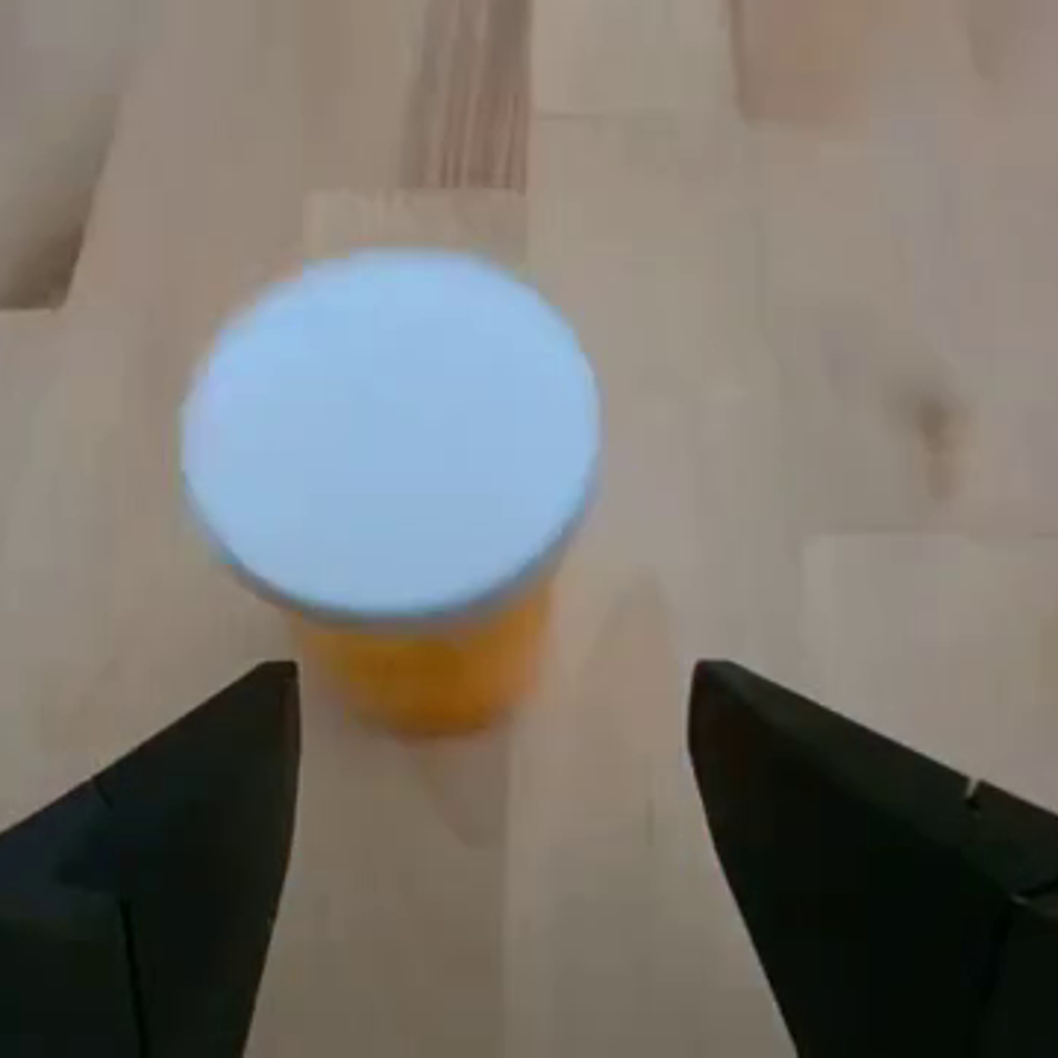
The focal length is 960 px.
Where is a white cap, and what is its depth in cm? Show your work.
Location: (392, 401)
Endpoints: (183, 434), (598, 434)
Span in pixels = 598 − 183 = 415 px
Actual span ≈ 4.2 cm
Distance from the camera = focal length × actual span / span in pixels = 960 × 4.2 / 415 = 9.7 cm
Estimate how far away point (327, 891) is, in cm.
13.9
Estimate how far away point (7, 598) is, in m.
0.166
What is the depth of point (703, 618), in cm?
15.1
